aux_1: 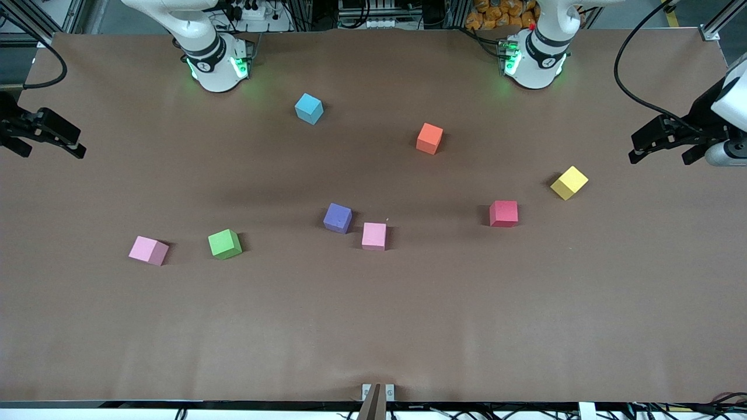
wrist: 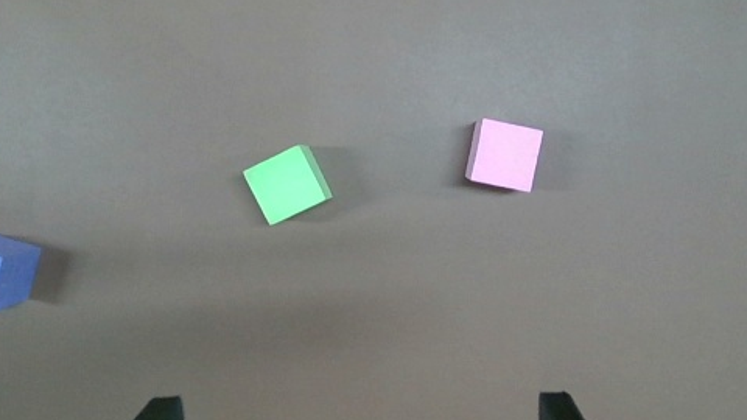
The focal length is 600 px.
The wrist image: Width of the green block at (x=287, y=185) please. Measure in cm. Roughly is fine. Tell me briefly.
Best guess: 7 centimetres.
